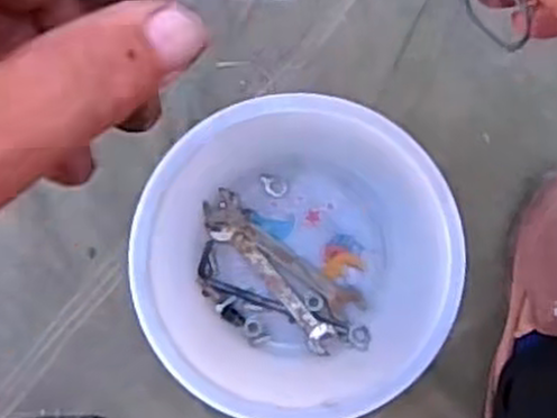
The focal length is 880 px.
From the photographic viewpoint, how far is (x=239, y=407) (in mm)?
674

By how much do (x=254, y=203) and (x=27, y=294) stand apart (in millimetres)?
204

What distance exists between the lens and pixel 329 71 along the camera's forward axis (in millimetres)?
749

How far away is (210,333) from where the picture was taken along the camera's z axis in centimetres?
72.7

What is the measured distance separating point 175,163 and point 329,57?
170 mm

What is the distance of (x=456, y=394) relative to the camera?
73.9 centimetres

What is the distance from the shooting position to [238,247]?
0.75m

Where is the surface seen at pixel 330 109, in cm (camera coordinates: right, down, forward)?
(4.1, -7.8, 68.2)

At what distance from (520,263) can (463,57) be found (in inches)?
7.34

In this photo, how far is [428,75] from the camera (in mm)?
752

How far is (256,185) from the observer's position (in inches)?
29.41

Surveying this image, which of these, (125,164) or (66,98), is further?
(125,164)

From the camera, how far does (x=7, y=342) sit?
29.79 inches

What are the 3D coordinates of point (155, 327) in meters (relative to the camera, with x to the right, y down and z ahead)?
(-0.094, 0.091, 0.689)

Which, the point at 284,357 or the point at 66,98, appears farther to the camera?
the point at 284,357

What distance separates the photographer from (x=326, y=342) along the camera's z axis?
2.435 ft

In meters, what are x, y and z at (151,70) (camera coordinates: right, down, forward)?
(-0.029, -0.032, 0.202)

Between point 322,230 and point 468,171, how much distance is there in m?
0.14

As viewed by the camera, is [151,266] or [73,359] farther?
[73,359]

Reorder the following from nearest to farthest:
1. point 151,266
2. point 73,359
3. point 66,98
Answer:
point 66,98
point 151,266
point 73,359

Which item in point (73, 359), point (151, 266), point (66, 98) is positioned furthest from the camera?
point (73, 359)

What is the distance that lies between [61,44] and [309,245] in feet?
1.88

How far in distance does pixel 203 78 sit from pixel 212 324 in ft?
0.69
